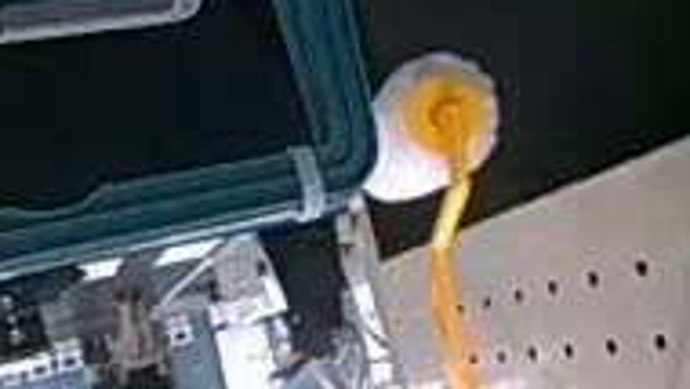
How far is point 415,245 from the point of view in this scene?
0.488 m

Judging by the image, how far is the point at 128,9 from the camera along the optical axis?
33.0cm

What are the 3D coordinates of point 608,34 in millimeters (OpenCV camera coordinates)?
(104, -63, 318)

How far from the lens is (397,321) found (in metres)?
0.498

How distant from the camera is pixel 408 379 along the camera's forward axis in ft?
1.649

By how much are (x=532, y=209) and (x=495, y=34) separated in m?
0.091

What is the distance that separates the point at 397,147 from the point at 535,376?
0.150 metres

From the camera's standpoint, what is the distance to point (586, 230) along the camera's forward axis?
319mm

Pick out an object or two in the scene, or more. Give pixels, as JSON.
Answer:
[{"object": "teal handle bar", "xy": [143, 212]}]

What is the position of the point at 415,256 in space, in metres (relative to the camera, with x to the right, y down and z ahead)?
(0.042, 0.037, 0.463)

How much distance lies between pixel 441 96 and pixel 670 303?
11.3 centimetres

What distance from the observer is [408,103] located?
0.891ft

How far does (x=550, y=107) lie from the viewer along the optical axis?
358 millimetres

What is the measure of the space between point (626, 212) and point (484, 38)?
135 mm

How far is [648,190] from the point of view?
284 millimetres
